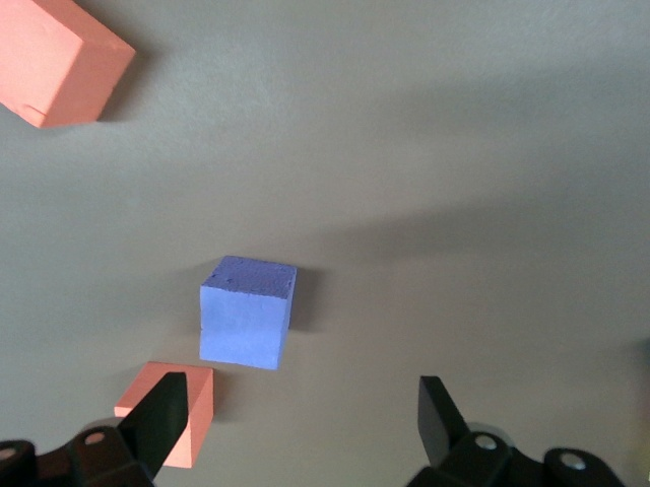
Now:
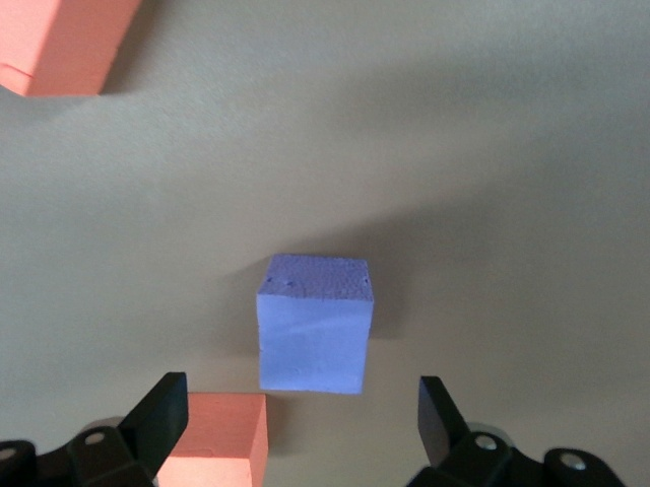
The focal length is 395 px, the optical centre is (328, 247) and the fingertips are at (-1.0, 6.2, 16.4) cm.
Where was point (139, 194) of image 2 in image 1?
[121, 199]
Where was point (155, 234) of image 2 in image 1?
[132, 232]
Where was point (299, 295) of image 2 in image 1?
[231, 289]
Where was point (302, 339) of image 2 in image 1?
[233, 324]
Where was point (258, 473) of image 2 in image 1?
[199, 430]
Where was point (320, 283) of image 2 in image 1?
[252, 282]
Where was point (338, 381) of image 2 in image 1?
[260, 359]
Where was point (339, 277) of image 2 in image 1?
[269, 278]
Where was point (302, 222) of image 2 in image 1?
[248, 232]
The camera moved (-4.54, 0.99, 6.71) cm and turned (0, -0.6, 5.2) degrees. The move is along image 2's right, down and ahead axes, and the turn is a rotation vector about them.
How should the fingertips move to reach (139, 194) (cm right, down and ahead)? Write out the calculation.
Match in image 1: (121, 199)
Lens distortion: small
Without the rotation = (121, 199) rotated by (0, 0.6, -5.2) degrees = (123, 218)
Shift in y = 218 − 194 = 24 px
Pixels from centre = 218 − 247 = -29 px
Depth = (focal length × move down − pixels from centre × move ahead) ÷ shift = (395 × 0.99 − (-29) × 6.71) ÷ 24 = (391.05 − (-194.59)) ÷ 24 = 585.64 ÷ 24 = 24.4 cm
Right of the camera = (x − centre x) × depth ÷ focal length = (139 − 328) × 24.4 ÷ 395 = -11.7 cm
Down from the camera = (y − centre y) × depth ÷ focal length = (194 − 247) × 24.4 ÷ 395 = -3.3 cm
Offset = (right, down, depth) − fingertips = (-11.7, -3.3, 24.4) − (-1.0, 6.2, 16.4) = (-10.7, -9.5, 8.0) cm
If I closed now, would that point be between the fingertips? no
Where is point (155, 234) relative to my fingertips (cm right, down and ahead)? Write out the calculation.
Match in image 1: (132, 232)
Lens distortion: small, but the parallax is too slight for a reliable depth
Depth ≈ 25.4 cm
Right of the camera = (x − centre x) × depth ÷ focal length = (155 − 328) × 25.4 ÷ 395 = -11.1 cm
Down from the camera = (y − centre y) × depth ÷ focal length = (234 − 247) × 25.4 ÷ 395 = -0.8 cm
Offset = (right, down, depth) − fingertips = (-11.1, -0.8, 25.4) − (-1.0, 6.2, 16.4) = (-10.1, -7.0, 9.0) cm
If I closed now, would that point be between the fingertips? no
